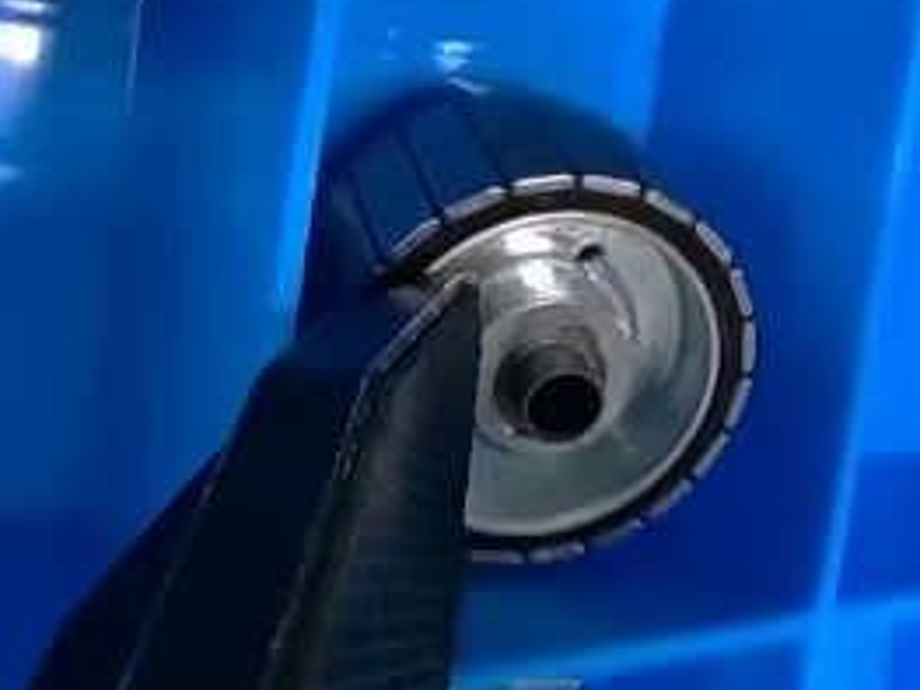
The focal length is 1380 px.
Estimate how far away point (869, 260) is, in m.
0.12
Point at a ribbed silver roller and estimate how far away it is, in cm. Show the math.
Position in the image: (617, 309)
Edge pixels: (410, 105), (670, 504)
Span in pixels = √((670 − 410)² + (504 − 105)²) = 476 px
Real span ≈ 4.2 cm
Depth = focal length × real span ÷ span in pixels = 1380 × 4.2 ÷ 476 = 12.2 cm
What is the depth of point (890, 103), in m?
0.12
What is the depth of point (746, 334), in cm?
12.0
